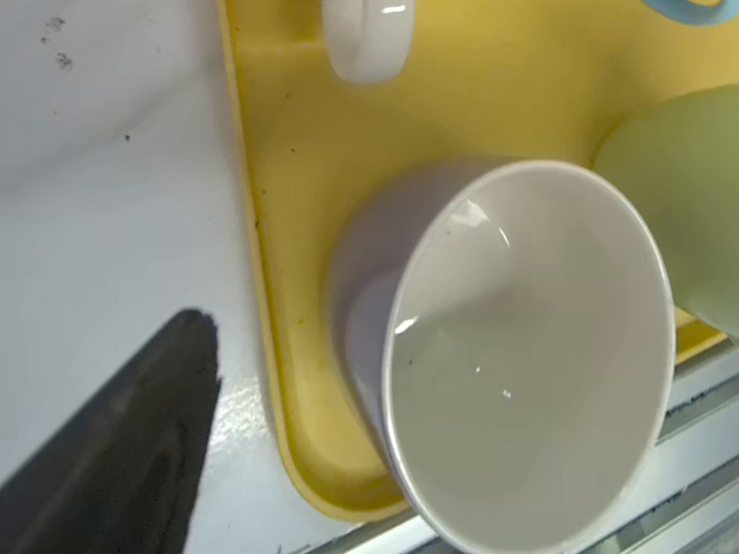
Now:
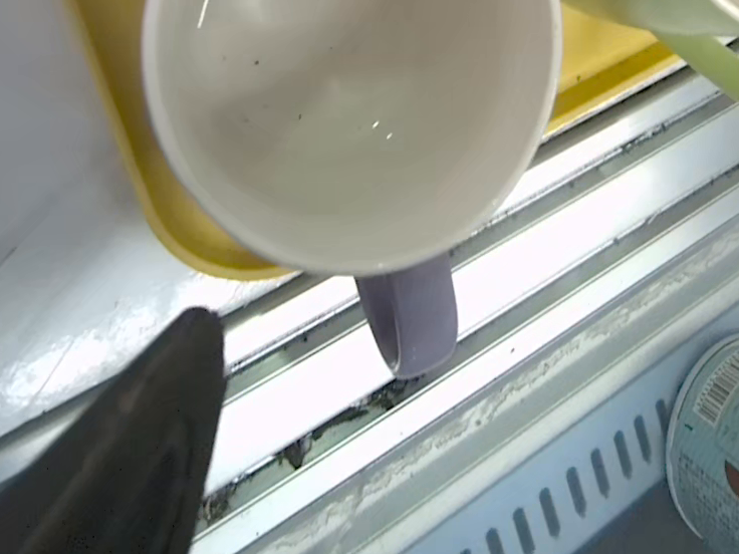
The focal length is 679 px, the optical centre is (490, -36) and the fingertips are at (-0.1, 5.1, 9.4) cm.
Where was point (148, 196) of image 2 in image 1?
[282, 418]
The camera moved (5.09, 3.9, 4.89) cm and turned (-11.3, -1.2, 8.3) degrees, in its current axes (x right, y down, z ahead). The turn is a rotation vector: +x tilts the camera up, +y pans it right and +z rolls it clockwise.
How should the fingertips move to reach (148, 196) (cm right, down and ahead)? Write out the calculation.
Same point in image 1: (282, 418)
Lens distortion: small
With the camera's turn undone = (282, 418) rotated by (11.3, 1.2, -8.3) degrees = (369, 264)
Disparity in x = 369 − 148 = 221 px
Pixels from centre = 369 − 490 = -121 px
Depth = (focal length × move right − pixels from centre × move ahead) / disparity = (679 × 5.09 − (-121) × 4.89) / 221 = (3456.11 − (-591.69)) / 221 = 4047.8 / 221 = 18.3 cm
Right of the camera ≈ -9.3 cm
Down from the camera ≈ 5.9 cm
From the fingertips = (right, down, depth) − fingertips = (-9.3, 5.9, 18.3) − (-0.1, 5.1, 9.4) = (-9.2, 0.8, 8.9) cm
Between the fingers? no
